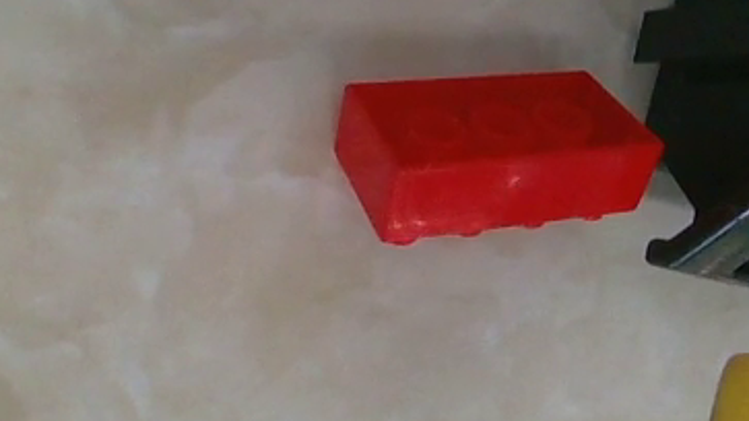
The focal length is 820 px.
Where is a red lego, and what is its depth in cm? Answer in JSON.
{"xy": [442, 155], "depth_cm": 16.2}
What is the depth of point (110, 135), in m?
0.174
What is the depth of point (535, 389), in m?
0.206
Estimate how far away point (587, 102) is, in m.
0.187
